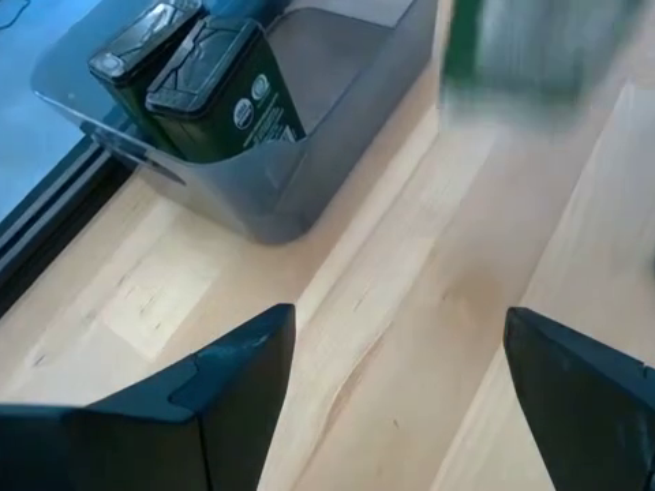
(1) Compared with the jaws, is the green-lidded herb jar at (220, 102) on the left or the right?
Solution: Left.
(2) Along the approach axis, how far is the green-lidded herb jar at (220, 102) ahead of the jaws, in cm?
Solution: 9.6 cm.
